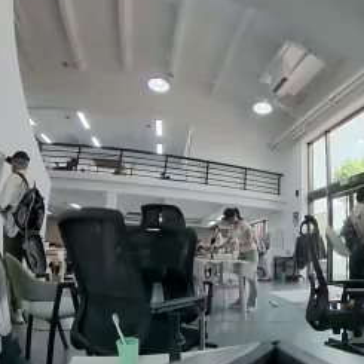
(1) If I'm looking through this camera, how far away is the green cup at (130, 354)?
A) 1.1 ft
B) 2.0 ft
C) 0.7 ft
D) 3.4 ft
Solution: B
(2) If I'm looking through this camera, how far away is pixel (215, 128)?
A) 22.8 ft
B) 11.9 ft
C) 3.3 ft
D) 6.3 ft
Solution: A
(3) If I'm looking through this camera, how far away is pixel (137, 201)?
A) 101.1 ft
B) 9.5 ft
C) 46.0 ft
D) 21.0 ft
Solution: D
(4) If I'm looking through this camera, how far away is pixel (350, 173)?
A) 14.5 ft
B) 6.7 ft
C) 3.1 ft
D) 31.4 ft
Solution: A
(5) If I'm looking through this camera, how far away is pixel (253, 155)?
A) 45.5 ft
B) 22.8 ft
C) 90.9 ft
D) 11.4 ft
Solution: B
